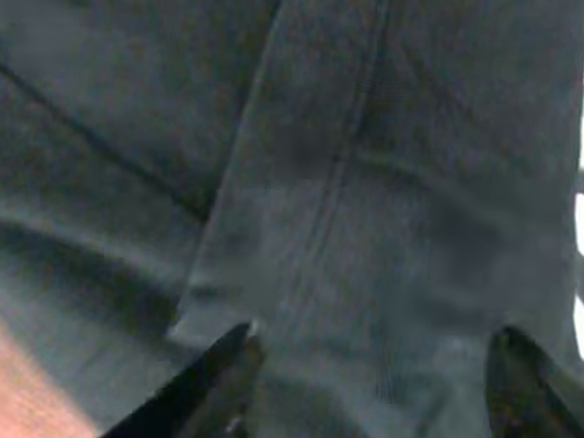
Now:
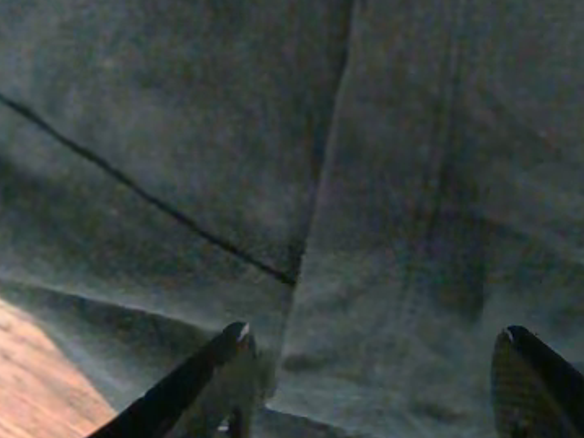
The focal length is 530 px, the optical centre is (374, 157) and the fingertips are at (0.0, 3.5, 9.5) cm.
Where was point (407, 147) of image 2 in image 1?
[331, 92]
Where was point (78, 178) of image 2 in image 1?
out of view
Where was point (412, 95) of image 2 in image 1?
[341, 43]
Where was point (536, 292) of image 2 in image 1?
[438, 241]
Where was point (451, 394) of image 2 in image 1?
[351, 331]
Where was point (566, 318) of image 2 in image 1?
[464, 266]
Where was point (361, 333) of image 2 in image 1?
[270, 268]
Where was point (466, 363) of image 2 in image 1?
[367, 302]
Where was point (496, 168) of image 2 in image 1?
[413, 121]
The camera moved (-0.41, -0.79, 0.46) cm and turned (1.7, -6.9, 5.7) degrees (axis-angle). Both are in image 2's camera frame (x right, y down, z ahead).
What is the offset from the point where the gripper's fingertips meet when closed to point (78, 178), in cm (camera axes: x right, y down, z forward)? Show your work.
Same point in image 1: out of view, so can't triangulate
Depth by eye ≈ 12.2 cm
Right of the camera = (x - centre x) × depth / focal length = (78 - 374) × 12.2 / 530 = -6.8 cm
Down from the camera = (y - centre y) × depth / focal length = (178 - 157) × 12.2 / 530 = 0.5 cm
From the fingertips = (right, down, depth) - fingertips = (-6.8, 0.5, 12.2) - (0.0, 3.5, 9.5) = (-6.8, -3.0, 2.7) cm
Between the fingers? no
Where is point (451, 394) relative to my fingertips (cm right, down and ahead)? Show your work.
Same point in image 1: (351, 331)
Lens distortion: small
With the camera's turn undone = (351, 331) rotated by (-1.7, 6.9, -5.7) degrees = (433, 348)
Shift in y = 348 - 394 = -46 px
Pixels from centre = 348 - 157 = 191 px
Depth = (focal length × move down - pixels from centre × move ahead) / shift = (530 × (-0.79) - 191 × 0.46) / (-46) = (-418.7 - 87.86) / (-46) = -506.56 / (-46) = 11.0 cm
Right of the camera = (x - centre x) × depth / focal length = (451 - 374) × 11.0 / 530 = 1.6 cm
Down from the camera = (y - centre y) × depth / focal length = (394 - 157) × 11.0 / 530 = 4.9 cm
From the fingertips = (right, down, depth) - fingertips = (1.6, 4.9, 11.0) - (0.0, 3.5, 9.5) = (1.6, 1.4, 1.5) cm
Between the fingers? no
